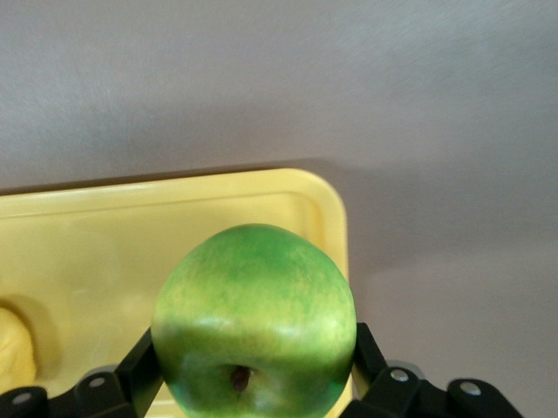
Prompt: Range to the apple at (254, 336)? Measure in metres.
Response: About 0.108 m.

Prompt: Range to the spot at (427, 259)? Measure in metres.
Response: About 0.255 m.

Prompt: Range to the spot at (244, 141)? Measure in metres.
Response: About 0.226 m.

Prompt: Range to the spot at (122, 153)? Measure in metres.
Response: About 0.230 m.

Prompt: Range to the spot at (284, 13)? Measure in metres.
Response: About 0.199 m.

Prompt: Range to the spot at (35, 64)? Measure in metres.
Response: About 0.211 m.

